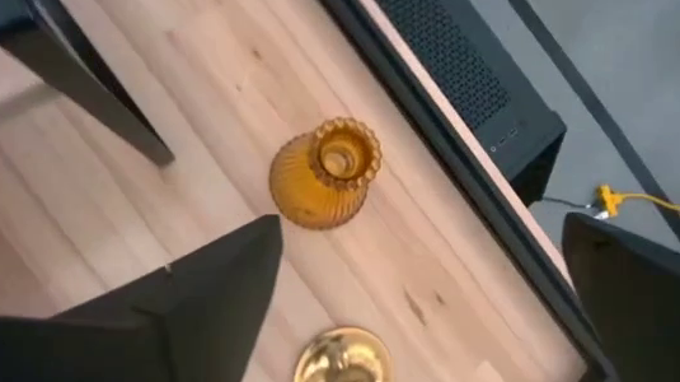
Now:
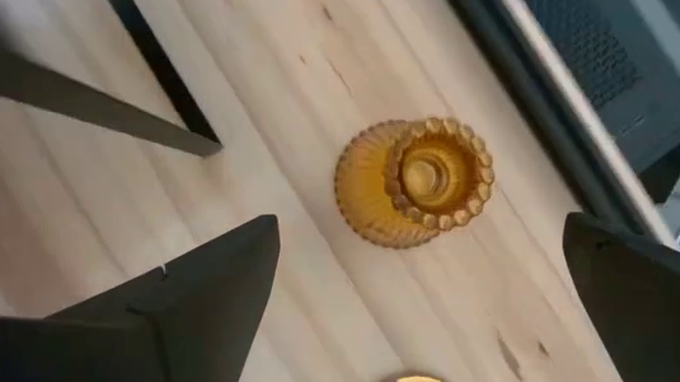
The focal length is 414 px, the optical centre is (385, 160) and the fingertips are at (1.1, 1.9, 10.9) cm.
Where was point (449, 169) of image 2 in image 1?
[353, 155]
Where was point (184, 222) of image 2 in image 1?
[145, 222]
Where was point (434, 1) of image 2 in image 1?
[338, 42]
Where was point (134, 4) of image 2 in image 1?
[89, 42]
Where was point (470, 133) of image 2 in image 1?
[364, 126]
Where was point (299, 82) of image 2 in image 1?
[236, 105]
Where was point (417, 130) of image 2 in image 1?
[328, 125]
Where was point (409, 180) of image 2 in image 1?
[327, 167]
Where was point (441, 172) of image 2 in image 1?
[348, 158]
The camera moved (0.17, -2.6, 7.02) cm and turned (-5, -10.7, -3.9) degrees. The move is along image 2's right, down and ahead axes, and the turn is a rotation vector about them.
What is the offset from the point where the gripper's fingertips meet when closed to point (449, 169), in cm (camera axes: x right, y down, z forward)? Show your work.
In image 1: (353, 155)
Lens distortion: small
With the camera's turn undone = (353, 155) rotated by (5, 10.7, 3.9) degrees = (432, 119)
Parallax in y = 119 − 169 = -50 px
Pixels from centre = 119 − 160 = -41 px
Depth = (focal length × move down − pixels from centre × move ahead) ÷ parallax = (414 × (-2.6) − (-41) × 7.02) ÷ (-50) = (-1076.4 − (-287.82)) ÷ (-50) = -788.58 ÷ (-50) = 15.8 cm
Right of the camera = (x − centre x) × depth ÷ focal length = (449 − 385) × 15.8 ÷ 414 = 2.4 cm
Down from the camera = (y − centre y) × depth ÷ focal length = (169 − 160) × 15.8 ÷ 414 = 0.3 cm
Offset = (right, down, depth) − fingertips = (2.4, 0.3, 15.8) − (1.1, 1.9, 10.9) = (1.3, -1.6, 4.9) cm
Would the fingertips close on that exact spot? no
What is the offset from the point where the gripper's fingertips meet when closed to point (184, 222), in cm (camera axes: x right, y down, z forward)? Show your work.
In image 1: (145, 222)
Lens distortion: small
With the camera's turn undone = (145, 222) rotated by (5, 10.7, 3.9) degrees = (238, 169)
Parallax in x = 238 − 184 = 54 px
Pixels from centre = 238 − 385 = -147 px
Depth = (focal length × move right − pixels from centre × move ahead) ÷ parallax = (414 × 0.17 − (-147) × 7.02) ÷ 54 = (70.38 − (-1031.94)) ÷ 54 = 1102.32 ÷ 54 = 20.4 cm
Right of the camera = (x − centre x) × depth ÷ focal length = (184 − 385) × 20.4 ÷ 414 = -9.9 cm
Down from the camera = (y − centre y) × depth ÷ focal length = (222 − 160) × 20.4 ÷ 414 = 3.1 cm
Offset = (right, down, depth) − fingertips = (-9.9, 3.1, 20.4) − (1.1, 1.9, 10.9) = (-11.0, 1.2, 9.5) cm
Would the fingertips close on that exact spot? no
